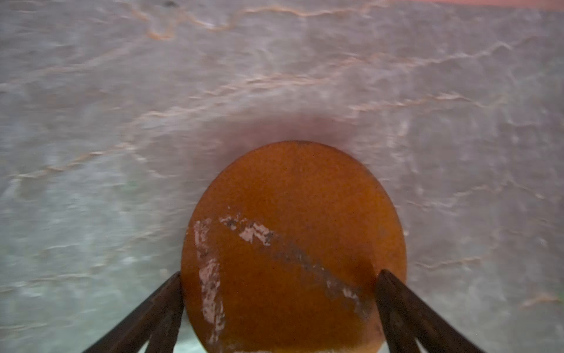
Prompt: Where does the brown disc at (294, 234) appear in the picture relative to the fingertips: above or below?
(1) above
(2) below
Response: 1

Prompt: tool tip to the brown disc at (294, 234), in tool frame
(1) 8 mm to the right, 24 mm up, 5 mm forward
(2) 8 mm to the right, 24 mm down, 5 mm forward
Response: 1

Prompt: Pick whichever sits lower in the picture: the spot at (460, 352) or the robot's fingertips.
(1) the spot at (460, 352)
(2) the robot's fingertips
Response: 1

